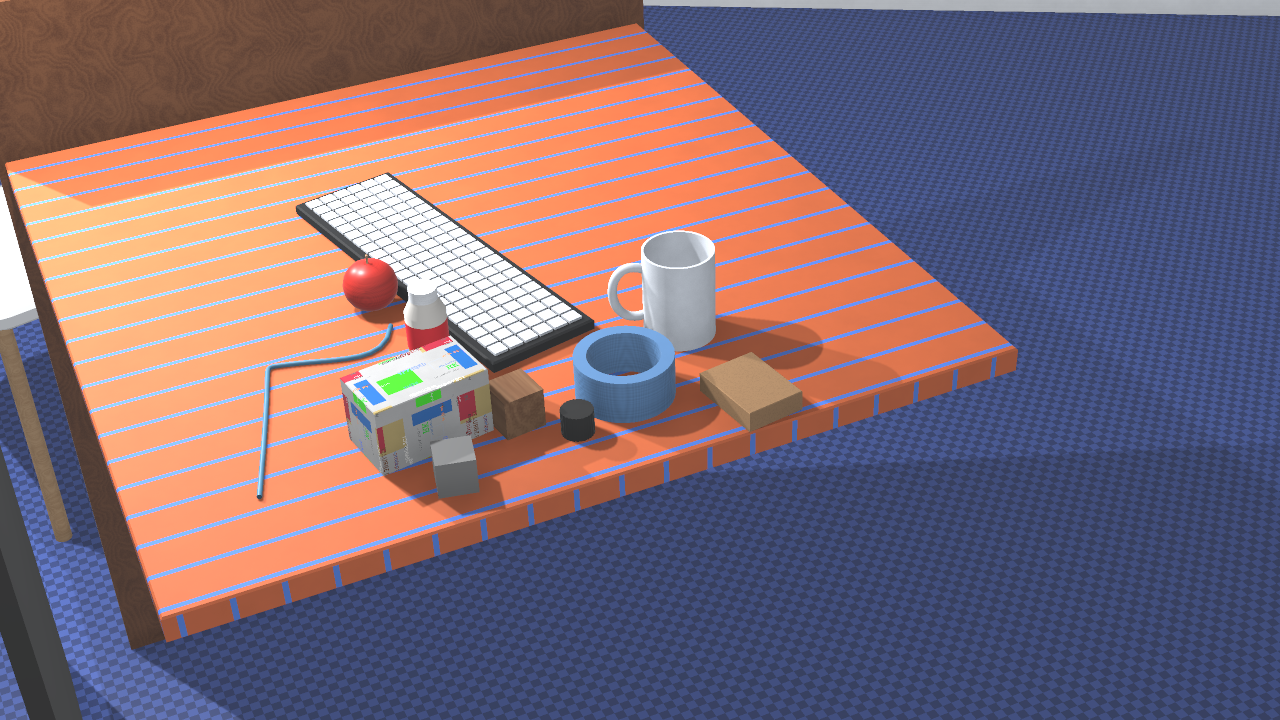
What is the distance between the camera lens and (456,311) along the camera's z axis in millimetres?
1858

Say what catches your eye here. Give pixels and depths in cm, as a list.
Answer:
- keyboard (459, 265): 193.5 cm
- block (454, 466): 160.6 cm

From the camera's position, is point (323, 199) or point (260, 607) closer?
point (260, 607)

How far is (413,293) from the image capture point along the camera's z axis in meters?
1.750

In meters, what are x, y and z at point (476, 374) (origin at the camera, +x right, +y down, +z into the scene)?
(-0.158, 0.014, 1.660)

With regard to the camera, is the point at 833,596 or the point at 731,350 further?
the point at 833,596

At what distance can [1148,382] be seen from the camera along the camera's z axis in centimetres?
319.6

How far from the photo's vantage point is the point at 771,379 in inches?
67.89

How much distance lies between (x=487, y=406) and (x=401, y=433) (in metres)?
0.094

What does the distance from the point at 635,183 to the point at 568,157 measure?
0.366ft

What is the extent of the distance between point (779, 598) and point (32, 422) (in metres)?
1.238

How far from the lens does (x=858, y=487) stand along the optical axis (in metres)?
2.971

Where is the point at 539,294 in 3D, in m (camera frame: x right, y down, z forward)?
(-0.110, -0.072, 1.880)

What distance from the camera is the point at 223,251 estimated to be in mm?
2011

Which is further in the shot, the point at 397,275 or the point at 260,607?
the point at 397,275

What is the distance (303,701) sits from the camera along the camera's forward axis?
8.519ft

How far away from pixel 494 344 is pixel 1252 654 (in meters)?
1.432

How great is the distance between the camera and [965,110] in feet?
13.533
